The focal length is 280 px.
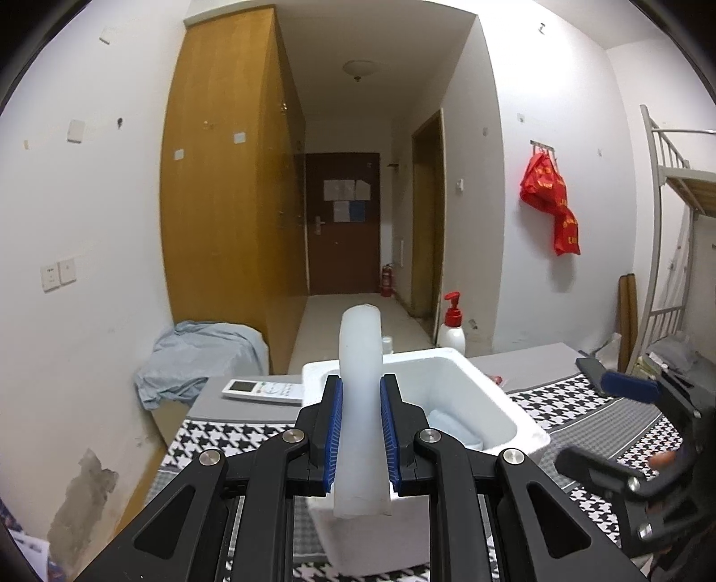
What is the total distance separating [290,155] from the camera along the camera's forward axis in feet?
7.157

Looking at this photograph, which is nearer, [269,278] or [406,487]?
[406,487]

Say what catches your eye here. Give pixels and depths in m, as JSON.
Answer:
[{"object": "white remote", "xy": [264, 391], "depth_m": 0.470}, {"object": "white foam strip", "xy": [362, 402], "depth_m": 0.119}, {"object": "white foam box", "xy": [494, 405], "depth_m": 0.207}]

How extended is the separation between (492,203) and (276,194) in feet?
4.490

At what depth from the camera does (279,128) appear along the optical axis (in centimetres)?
156.4

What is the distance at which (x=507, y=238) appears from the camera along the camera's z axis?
1.293 m

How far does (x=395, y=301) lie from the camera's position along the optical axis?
365.0 cm

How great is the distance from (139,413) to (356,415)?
1372mm

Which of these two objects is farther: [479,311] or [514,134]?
[479,311]

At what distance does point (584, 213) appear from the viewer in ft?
4.204

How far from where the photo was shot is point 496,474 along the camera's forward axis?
6.4cm

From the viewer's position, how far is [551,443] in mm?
318

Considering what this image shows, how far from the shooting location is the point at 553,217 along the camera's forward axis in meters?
1.272

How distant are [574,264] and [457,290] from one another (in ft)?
2.936

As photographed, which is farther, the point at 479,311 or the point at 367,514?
the point at 479,311

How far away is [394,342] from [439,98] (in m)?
2.220

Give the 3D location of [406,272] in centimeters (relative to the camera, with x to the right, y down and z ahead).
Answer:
(54.3, -45.6, 317.5)

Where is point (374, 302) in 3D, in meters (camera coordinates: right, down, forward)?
(0.193, -0.113, 3.616)
